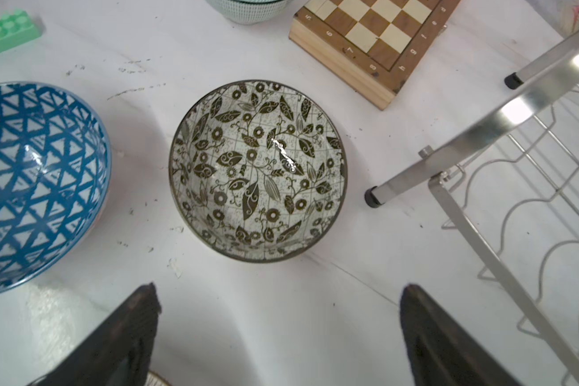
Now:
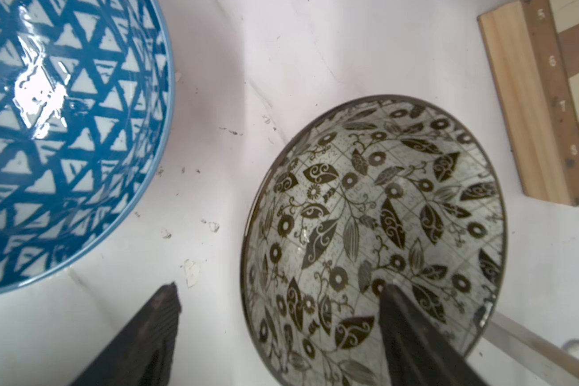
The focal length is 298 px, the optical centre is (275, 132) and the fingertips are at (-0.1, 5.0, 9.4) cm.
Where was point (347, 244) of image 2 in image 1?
[270, 193]
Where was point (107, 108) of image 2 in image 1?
[83, 184]
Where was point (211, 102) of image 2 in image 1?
[147, 157]
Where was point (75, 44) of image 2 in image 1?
[56, 160]
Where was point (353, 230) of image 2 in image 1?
[270, 182]
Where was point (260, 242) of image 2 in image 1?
[201, 209]
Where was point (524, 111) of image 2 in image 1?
[339, 65]
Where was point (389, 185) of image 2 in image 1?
[275, 143]
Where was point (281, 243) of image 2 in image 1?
[222, 209]
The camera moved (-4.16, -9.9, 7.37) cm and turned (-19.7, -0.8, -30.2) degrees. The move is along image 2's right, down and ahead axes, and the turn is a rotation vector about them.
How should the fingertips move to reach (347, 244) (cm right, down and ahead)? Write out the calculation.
Same point in image 1: (270, 193)
Lens distortion: small
Without the rotation = (270, 193) rotated by (19.7, 0.8, 30.2) degrees = (271, 84)
Parallax in y = 84 - 244 = -160 px
Pixels from centre = 84 - 132 = -48 px
Depth = (focal length * move down - pixels from centre * move ahead) / parallax = (298 * (-9.9) - (-48) * 7.37) / (-160) = (-2950.2 - (-353.76)) / (-160) = -2596.44 / (-160) = 16.2 cm
Right of the camera ≈ 3.9 cm
Down from the camera ≈ 5.7 cm
From the fingertips = (right, down, depth) - fingertips = (3.9, 5.7, 16.2) - (-0.1, 5.0, 9.4) = (4.0, 0.7, 6.8) cm
Between the fingers? no
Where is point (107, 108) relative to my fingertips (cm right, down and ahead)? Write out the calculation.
Same point in image 1: (83, 184)
Lens distortion: small
Without the rotation = (83, 184) rotated by (19.7, 0.8, 30.2) degrees = (105, -23)
Parallax in y = -23 - 108 = -131 px
Pixels from centre = -23 - 132 = -155 px
Depth = (focal length * move down - pixels from centre * move ahead) / parallax = (298 * (-9.9) - (-155) * 7.37) / (-131) = (-2950.2 - (-1142.35)) / (-131) = -1807.85 / (-131) = 13.8 cm
Right of the camera = (x - centre x) * depth / focal length = (107 - 275) * 13.8 / 298 = -7.8 cm
Down from the camera = (y - centre y) * depth / focal length = (108 - 132) * 13.8 / 298 = -1.1 cm
From the fingertips = (right, down, depth) - fingertips = (-7.8, -1.1, 13.8) - (-0.1, 5.0, 9.4) = (-7.7, -6.1, 4.4) cm
Between the fingers? no
